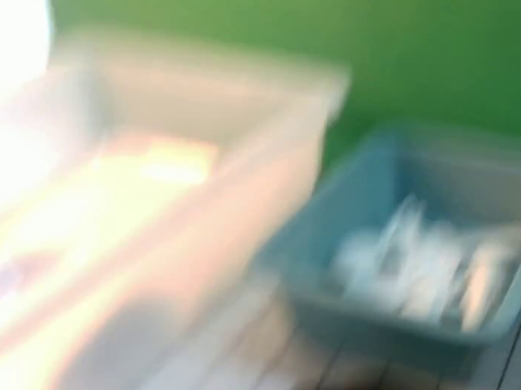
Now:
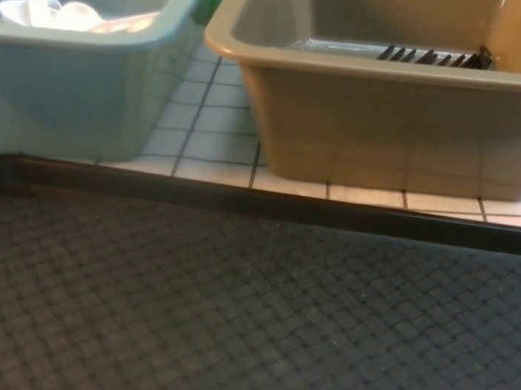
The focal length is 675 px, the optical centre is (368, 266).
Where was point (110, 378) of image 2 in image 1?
out of view
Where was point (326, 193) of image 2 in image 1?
out of view
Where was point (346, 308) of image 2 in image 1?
out of view
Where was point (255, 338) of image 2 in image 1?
out of view
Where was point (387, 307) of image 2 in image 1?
out of view
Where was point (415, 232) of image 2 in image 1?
out of view
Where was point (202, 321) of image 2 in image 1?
out of view
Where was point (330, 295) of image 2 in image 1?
out of view
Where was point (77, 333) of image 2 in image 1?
out of view
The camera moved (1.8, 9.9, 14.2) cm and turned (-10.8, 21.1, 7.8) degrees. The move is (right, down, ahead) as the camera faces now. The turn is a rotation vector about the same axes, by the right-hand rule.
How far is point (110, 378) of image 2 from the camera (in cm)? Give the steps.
Match in image 1: out of view, so can't triangulate
Depth ≈ 29.3 cm
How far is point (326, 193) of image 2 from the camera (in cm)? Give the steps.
Match in image 1: out of view, so can't triangulate
Depth ≈ 42.7 cm
